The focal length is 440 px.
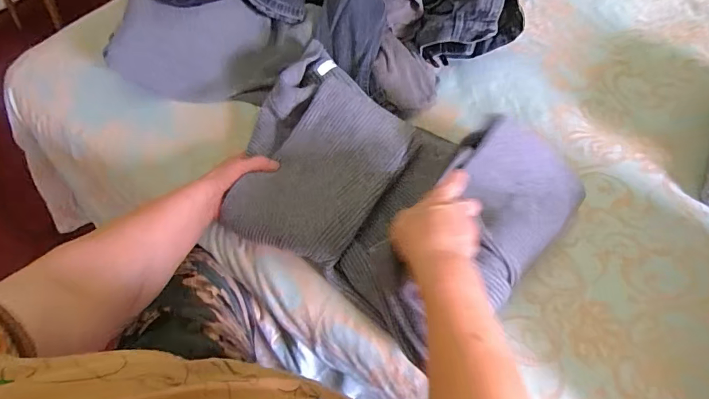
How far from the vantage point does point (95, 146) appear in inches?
29.58

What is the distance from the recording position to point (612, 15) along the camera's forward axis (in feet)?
2.979

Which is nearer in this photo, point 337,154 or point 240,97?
point 337,154

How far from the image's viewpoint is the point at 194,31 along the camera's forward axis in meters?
0.736

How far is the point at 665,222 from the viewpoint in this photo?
25.15 inches

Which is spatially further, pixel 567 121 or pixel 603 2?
pixel 603 2

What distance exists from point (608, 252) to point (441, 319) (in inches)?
15.08

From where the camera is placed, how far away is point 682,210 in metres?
0.649

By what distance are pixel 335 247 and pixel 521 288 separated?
0.252 metres

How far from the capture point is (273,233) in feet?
1.932

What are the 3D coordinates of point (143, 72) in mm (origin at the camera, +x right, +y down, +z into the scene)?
(-360, -216, 750)

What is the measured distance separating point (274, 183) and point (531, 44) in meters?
0.577

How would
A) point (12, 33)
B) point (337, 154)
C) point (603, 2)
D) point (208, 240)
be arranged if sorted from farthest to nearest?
point (12, 33), point (603, 2), point (208, 240), point (337, 154)

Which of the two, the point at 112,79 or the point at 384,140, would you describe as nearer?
the point at 384,140

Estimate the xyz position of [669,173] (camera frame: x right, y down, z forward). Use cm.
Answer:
(49.2, -4.0, 68.7)

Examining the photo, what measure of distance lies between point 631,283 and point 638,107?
1.125 ft

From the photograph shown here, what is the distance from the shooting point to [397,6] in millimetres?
810

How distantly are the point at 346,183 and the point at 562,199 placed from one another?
0.286 meters

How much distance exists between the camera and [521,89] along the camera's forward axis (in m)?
0.783

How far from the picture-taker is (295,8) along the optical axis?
0.804 m

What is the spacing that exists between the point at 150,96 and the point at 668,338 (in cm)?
85.8

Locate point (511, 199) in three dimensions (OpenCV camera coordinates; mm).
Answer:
(197, 0, 553)

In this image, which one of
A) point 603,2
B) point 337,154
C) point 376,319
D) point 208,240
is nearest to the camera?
point 376,319
